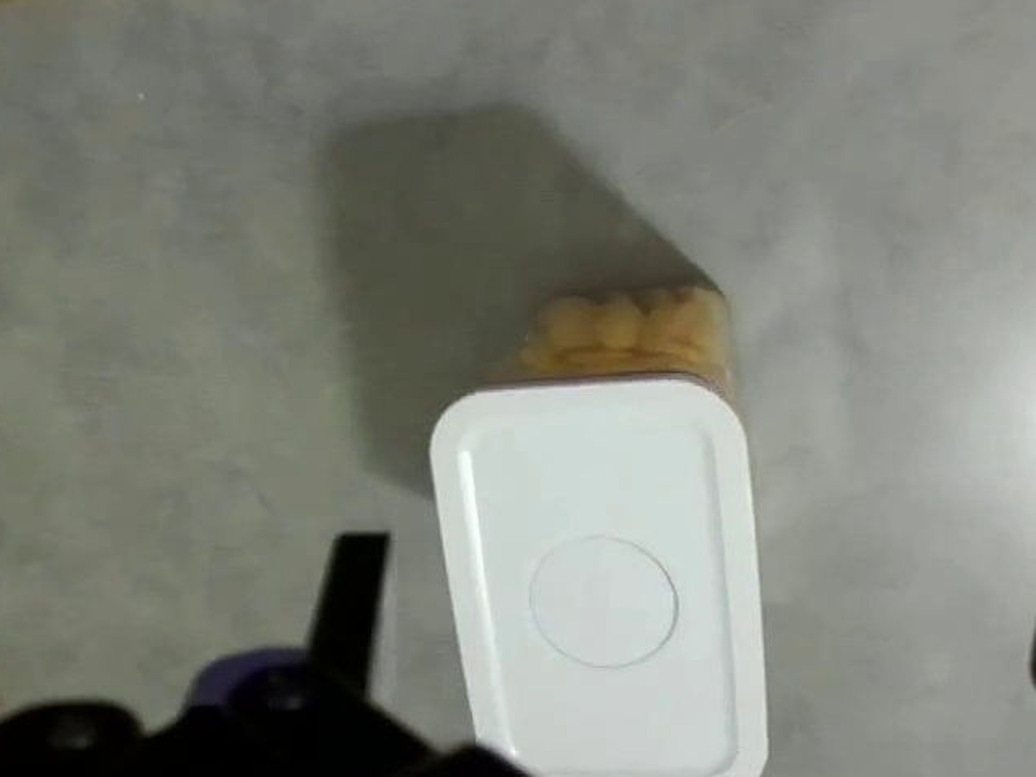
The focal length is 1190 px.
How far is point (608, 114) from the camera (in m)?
0.512
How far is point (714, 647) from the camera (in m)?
0.411
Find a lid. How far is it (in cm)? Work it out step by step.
Pixel: (592, 468)
Edge pixels: (454, 604), (757, 582)
Apparent span = √((757 − 454)² + (604 − 582)²) = 304 px
True span ≈ 10.6 cm
Depth = focal length × true span / apparent span = 1190 × 10.6 / 304 = 41.5 cm
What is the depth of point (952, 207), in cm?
49.7
